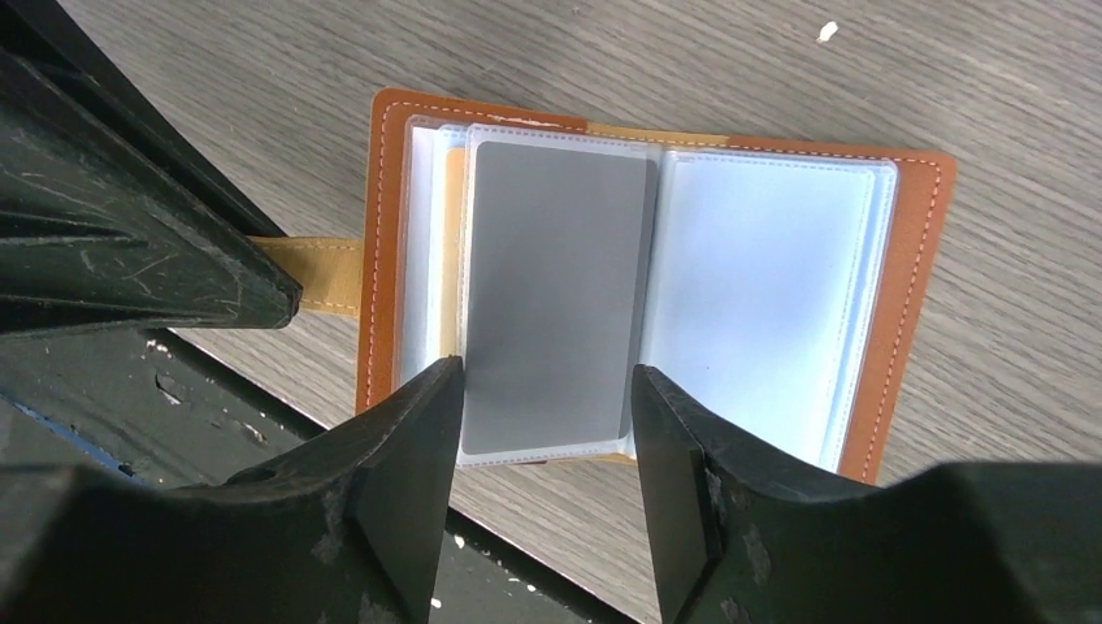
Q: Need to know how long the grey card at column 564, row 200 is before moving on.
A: Around 84 millimetres, longest side.
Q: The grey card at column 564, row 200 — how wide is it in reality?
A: Maybe 50 millimetres.
